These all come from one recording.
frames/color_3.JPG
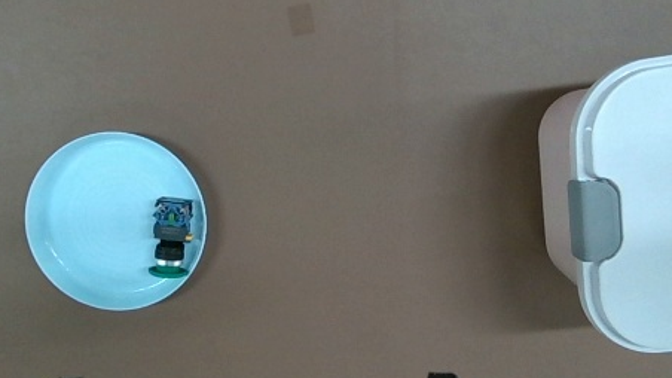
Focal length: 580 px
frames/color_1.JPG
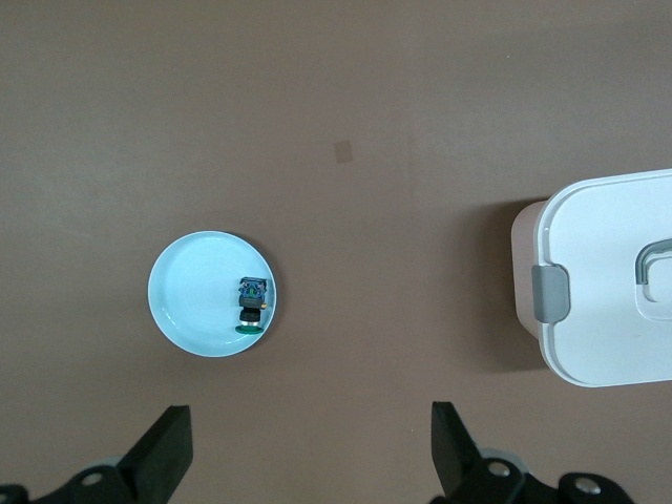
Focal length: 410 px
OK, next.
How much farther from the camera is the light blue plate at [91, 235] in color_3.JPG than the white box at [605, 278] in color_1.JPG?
158 millimeters
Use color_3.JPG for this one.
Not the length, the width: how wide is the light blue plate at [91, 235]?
186 millimeters
